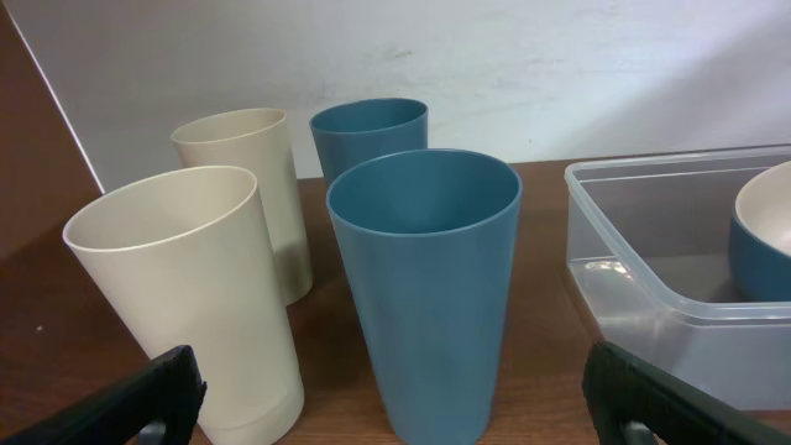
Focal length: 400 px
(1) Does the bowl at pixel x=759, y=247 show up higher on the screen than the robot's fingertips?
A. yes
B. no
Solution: A
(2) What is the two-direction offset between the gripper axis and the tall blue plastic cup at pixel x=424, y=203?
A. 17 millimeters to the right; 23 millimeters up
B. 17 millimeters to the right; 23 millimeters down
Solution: B
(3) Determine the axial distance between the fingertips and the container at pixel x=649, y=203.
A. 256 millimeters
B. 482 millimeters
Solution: A
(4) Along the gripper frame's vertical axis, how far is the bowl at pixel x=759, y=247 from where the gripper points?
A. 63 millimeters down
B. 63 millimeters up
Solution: A
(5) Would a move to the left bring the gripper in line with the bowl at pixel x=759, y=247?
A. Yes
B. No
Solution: B
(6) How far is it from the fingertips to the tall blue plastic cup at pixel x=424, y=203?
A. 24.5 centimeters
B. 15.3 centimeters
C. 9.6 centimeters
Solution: B
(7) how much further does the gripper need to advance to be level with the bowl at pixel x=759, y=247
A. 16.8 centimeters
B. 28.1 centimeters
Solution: A
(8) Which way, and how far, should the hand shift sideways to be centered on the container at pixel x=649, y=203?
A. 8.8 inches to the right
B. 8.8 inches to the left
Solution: A
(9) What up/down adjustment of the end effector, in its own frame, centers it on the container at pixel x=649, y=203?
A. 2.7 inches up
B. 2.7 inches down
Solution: B
